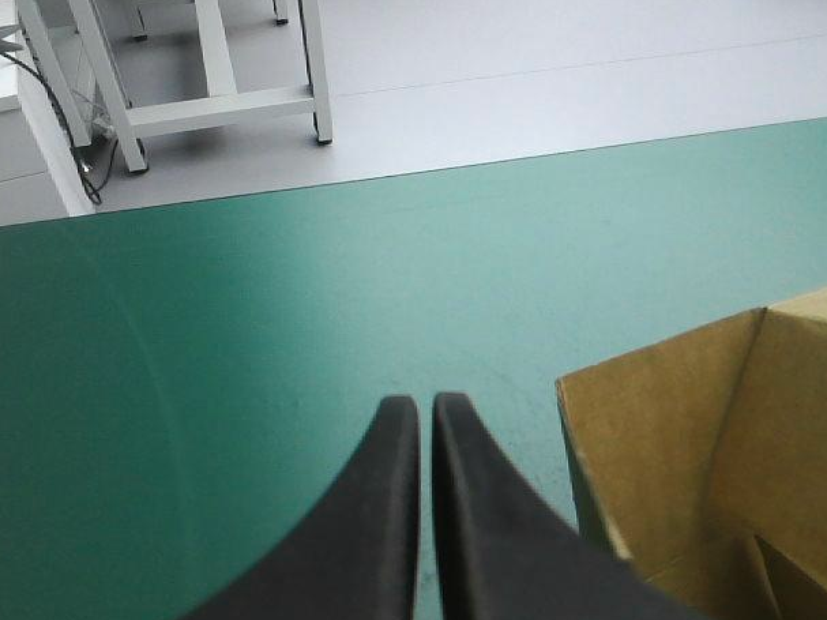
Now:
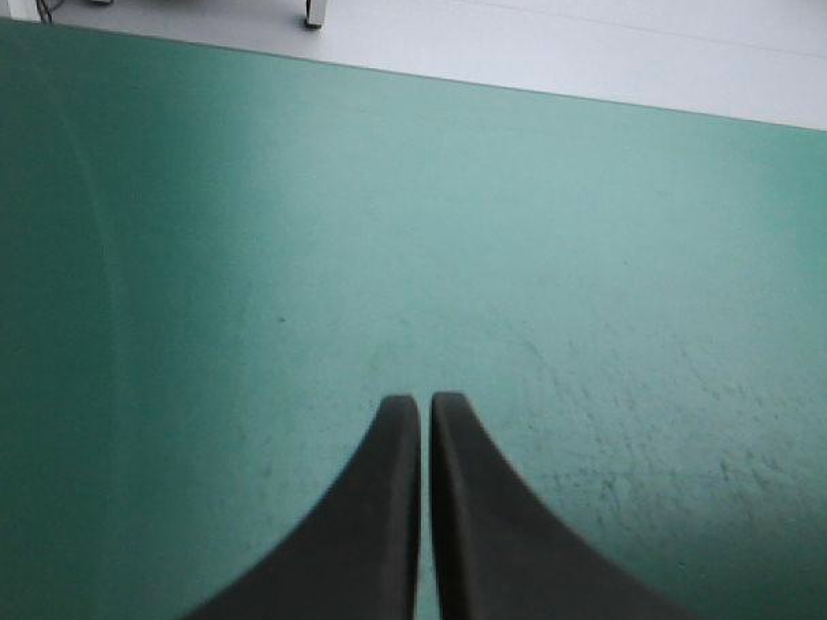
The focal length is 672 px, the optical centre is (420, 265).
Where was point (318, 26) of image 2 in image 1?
[328, 141]
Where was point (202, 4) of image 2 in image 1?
[225, 148]
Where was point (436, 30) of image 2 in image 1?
[435, 116]
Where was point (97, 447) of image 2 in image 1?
[166, 526]
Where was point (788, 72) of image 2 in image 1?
[783, 65]
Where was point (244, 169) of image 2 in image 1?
[251, 288]
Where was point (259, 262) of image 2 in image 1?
[272, 358]
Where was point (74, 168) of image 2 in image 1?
[121, 319]
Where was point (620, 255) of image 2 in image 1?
[575, 283]
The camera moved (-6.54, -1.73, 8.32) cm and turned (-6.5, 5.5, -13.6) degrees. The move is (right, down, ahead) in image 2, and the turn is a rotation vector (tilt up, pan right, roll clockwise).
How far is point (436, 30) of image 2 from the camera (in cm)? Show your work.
Match in image 1: (435, 116)
Lens distortion: small
Without the rotation = (435, 116) rotated by (6.5, -5.5, 13.6) degrees = (415, 35)
Parallax in x = 415 − 436 = -21 px
Pixels from centre = 415 − 420 = -5 px
Depth = (focal length × move right − pixels from centre × move ahead) ÷ parallax = (672 × (-6.54) − (-5) × 8.32) ÷ (-21) = (-4394.88 − (-41.6)) ÷ (-21) = -4353.28 ÷ (-21) = 207.3 cm
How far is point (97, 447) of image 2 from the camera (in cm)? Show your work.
Match in image 1: (166, 526)
Lens distortion: small
Without the rotation = (166, 526) rotated by (6.5, -5.5, 13.6) degrees = (52, 377)
Parallax in y = 377 − 447 = -70 px
Pixels from centre = 377 − 265 = 112 px
Depth = (focal length × move down − pixels from centre × move ahead) ÷ parallax = (672 × (-1.73) − 112 × 8.32) ÷ (-70) = (-1162.56 − 931.84) ÷ (-70) = -2094.4 ÷ (-70) = 29.9 cm
